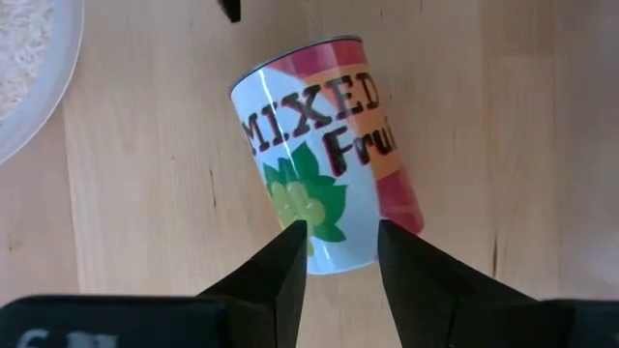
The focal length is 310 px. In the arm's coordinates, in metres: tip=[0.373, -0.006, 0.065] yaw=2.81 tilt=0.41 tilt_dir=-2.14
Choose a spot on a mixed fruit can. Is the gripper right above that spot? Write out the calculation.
Mixed fruit can: at (324, 163)
Spot straight below the gripper: (318, 217)
Error right in the picture ≈ -0.004 m
Error up in the picture ≈ 0.025 m
Picture right, in the arm's axes = (cos(yaw), sin(yaw)) = (cos(2.81), sin(2.81)) = (-0.946, 0.326)
Picture up, in the arm's axes = (-sin(yaw), cos(yaw)) = (-0.326, -0.946)
Move = error right × picture right + error up × picture up = -0.004 × (-0.946, 0.326) + 0.025 × (-0.326, -0.946) = (-0.004, -0.025) m
New position = tip + move = (0.373, -0.006) + (-0.004, -0.025) = (0.369, -0.031) m
Distance to move = √((-0.004)² + (-0.025)²) = 0.025 m
Lined up (within 0.02 m)? 0.025 ≥ 0.02, so no
